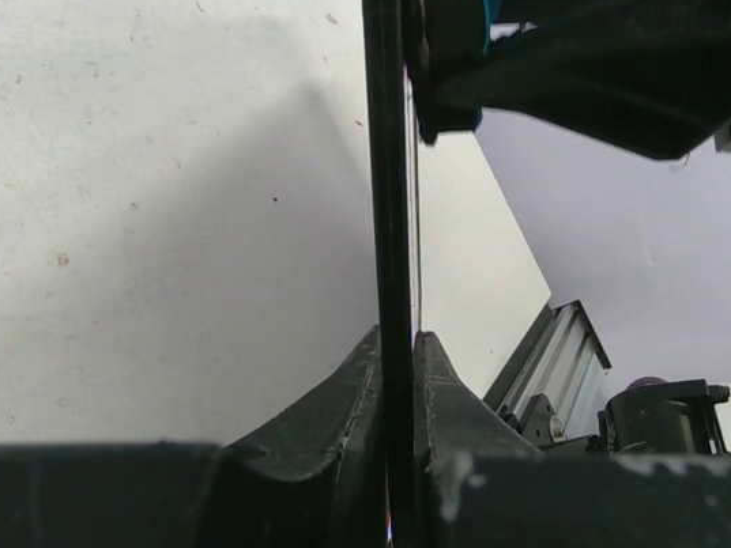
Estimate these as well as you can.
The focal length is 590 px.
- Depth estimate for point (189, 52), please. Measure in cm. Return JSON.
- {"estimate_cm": 33.4}
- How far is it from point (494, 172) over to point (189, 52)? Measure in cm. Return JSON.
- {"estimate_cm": 40.6}
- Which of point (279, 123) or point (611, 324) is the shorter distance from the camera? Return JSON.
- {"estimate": "point (279, 123)"}
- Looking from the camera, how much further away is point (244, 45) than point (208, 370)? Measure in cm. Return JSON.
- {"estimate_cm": 10.6}
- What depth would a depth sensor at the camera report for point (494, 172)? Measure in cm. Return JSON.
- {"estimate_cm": 65.8}
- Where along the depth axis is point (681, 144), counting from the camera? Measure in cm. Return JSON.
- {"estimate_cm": 16.5}
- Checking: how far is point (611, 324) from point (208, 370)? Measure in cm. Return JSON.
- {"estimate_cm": 54.0}
